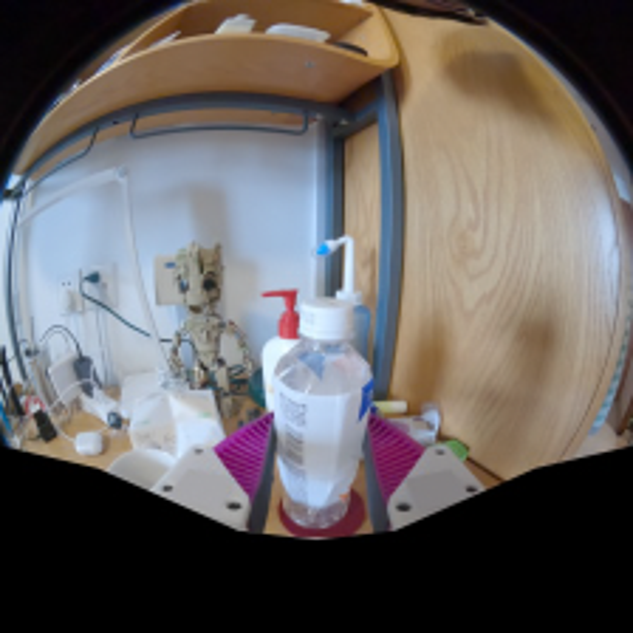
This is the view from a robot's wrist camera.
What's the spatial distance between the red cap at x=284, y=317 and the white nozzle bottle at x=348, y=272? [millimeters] 134
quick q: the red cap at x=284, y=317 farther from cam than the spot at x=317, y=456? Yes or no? Yes.
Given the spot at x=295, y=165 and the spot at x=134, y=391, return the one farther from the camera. spot at x=295, y=165
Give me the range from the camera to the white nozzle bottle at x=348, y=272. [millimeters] 349
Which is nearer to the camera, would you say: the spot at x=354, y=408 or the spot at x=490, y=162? spot at x=354, y=408
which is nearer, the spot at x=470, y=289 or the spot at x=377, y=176 spot at x=470, y=289
